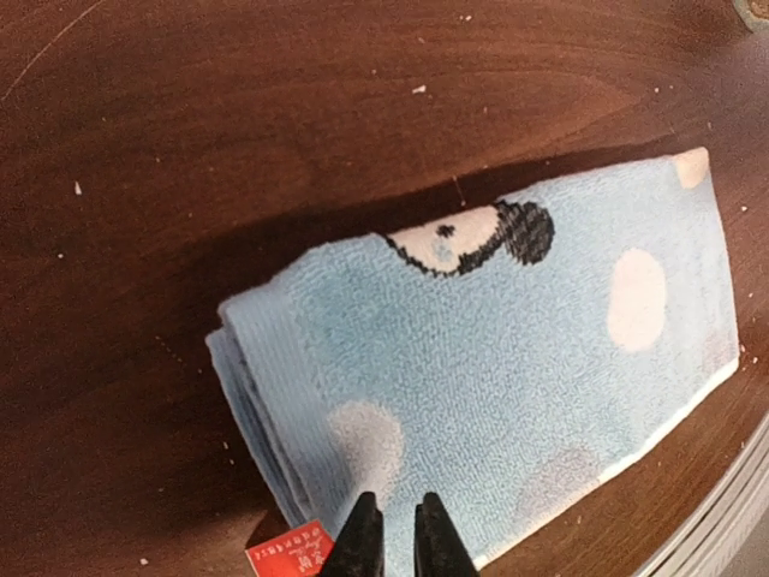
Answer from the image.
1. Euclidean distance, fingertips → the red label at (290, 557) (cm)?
4.4 cm
